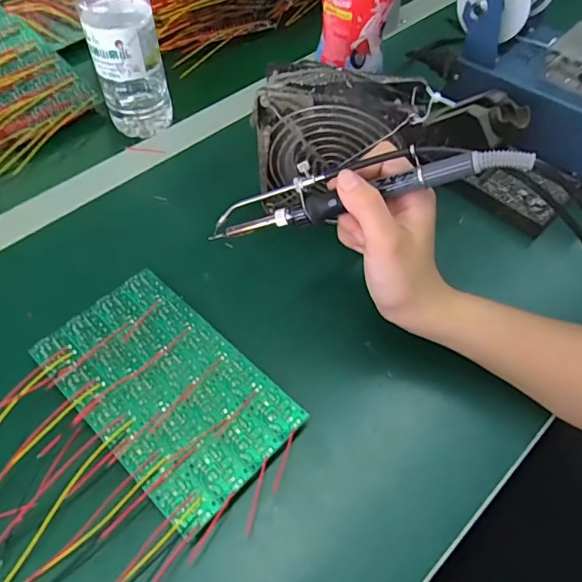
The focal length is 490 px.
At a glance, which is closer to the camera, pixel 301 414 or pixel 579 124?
pixel 301 414

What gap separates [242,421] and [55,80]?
1.459 feet

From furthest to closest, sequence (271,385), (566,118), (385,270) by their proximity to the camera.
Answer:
(566,118) > (271,385) > (385,270)

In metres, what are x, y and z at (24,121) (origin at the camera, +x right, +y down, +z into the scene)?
(-0.275, -0.175, 0.501)

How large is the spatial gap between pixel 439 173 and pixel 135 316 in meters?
0.234

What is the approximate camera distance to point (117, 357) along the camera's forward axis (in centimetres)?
34.1

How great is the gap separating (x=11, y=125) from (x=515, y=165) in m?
0.482

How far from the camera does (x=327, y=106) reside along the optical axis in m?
0.337

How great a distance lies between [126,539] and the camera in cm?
29.0

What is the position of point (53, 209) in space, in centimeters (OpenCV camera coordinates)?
(-21.5, -7.4, 44.0)

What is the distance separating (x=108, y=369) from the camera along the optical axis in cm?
33.5

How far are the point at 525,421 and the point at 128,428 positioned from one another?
0.870 ft

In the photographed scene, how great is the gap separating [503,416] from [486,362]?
0.142ft

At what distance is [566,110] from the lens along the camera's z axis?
404mm

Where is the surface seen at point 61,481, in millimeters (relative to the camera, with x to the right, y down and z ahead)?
(-140, 116, 296)

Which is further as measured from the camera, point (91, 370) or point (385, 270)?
point (91, 370)

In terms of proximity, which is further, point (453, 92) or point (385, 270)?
point (453, 92)

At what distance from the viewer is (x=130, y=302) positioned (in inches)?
14.42

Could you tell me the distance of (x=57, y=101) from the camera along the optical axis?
0.518 m

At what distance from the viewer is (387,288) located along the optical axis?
0.304 metres

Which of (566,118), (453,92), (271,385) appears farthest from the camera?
(453,92)

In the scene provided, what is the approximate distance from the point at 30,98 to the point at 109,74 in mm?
121

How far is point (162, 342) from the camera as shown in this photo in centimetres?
34.7
